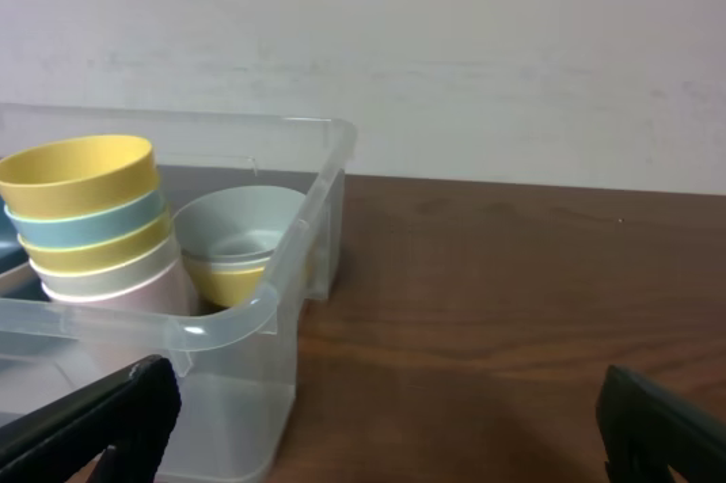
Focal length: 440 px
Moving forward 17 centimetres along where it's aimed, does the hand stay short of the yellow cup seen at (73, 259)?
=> Nope.
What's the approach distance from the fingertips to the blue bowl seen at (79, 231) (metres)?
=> 0.13 metres.
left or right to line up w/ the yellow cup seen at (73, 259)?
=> Left.
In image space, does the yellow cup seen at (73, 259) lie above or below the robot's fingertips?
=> Above.
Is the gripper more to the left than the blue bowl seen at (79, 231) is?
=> Nope.
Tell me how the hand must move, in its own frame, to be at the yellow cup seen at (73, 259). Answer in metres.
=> Left 0.16 metres, down 0.03 metres and forward 0.13 metres.
